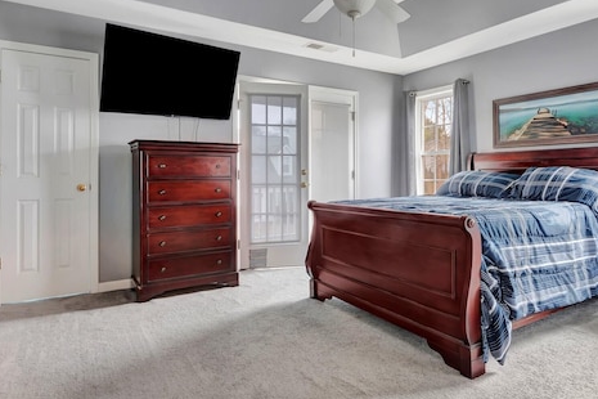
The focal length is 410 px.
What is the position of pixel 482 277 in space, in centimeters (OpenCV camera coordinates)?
(99, 42, 215)

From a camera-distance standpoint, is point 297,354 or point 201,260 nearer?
point 297,354

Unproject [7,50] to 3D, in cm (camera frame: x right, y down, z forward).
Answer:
(-234, -121, 354)

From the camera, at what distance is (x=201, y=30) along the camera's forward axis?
162 inches

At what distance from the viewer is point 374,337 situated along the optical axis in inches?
104

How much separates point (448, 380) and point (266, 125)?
336 centimetres

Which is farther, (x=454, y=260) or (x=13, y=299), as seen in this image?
(x=13, y=299)

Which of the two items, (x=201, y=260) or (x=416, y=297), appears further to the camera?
(x=201, y=260)

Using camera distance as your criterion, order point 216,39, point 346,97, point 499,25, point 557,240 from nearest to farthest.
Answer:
point 557,240 → point 499,25 → point 216,39 → point 346,97

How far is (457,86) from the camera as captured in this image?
4.69m

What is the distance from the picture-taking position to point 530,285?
236 centimetres

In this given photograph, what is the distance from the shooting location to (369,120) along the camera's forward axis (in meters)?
5.48

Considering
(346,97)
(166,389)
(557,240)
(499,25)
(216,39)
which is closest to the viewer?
(166,389)

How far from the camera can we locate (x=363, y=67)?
210 inches

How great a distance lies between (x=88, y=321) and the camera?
10.5ft

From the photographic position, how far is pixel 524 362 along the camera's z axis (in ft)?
7.29

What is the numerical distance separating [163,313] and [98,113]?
189 cm

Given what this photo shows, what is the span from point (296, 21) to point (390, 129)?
7.16ft

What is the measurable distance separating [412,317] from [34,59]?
3627 mm

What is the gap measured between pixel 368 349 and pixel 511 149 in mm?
2976

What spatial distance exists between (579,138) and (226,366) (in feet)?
11.9

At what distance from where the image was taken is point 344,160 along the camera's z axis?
5285mm

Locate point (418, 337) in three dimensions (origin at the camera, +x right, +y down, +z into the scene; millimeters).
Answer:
(768, 879, 2610)
